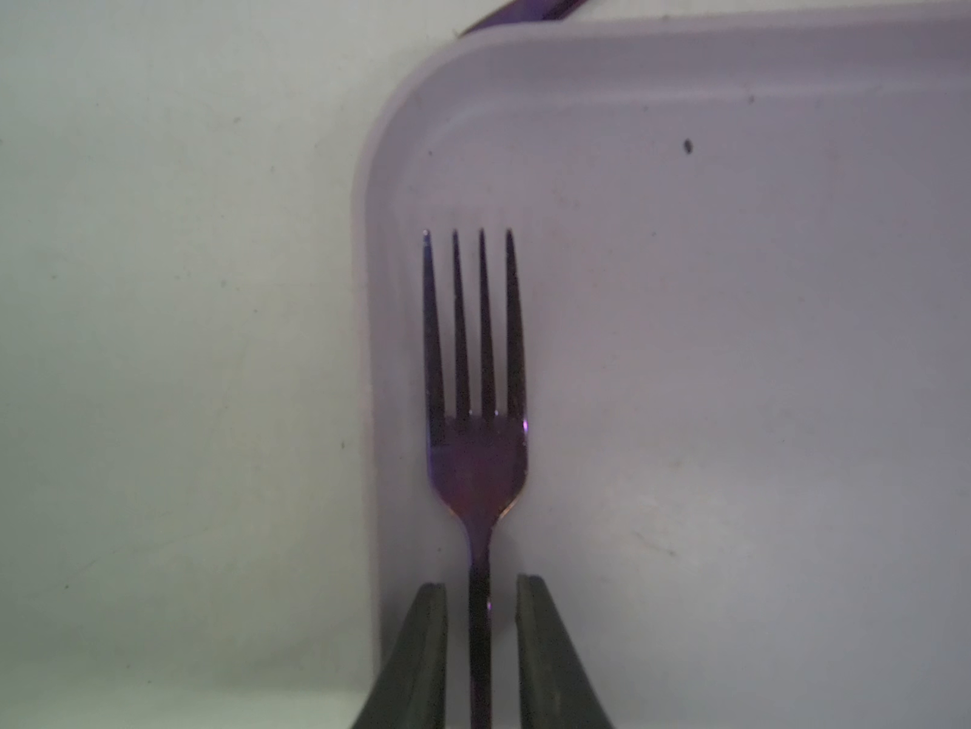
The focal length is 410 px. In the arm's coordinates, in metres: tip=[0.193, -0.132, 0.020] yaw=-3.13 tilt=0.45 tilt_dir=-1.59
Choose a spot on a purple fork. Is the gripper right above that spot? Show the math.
Purple fork: pixel (476, 454)
Where the gripper would land: (453, 593)
Gap right in the image ≈ 0.005 m
Gap up in the image ≈ 0.030 m
Image right, in the arm's axes = (cos(yaw), sin(yaw)) = (cos(-3.13), sin(-3.13)) = (-1.000, -0.012)
Image up, in the arm's axes = (-sin(yaw), cos(yaw)) = (0.012, -1.000)
Move = gap right * image right + gap up * image up = 0.005 * (-1.000, -0.012) + 0.030 * (0.012, -1.000) = (-0.005, -0.030) m
New position = tip + move = (0.193, -0.132) + (-0.005, -0.030) = (0.188, -0.162) m
Length of the move = sqrt((-0.005)^2 + (-0.030)^2) = 0.030 m
Lined up (within 0.02 m)? 0.030 >= 0.02, so no
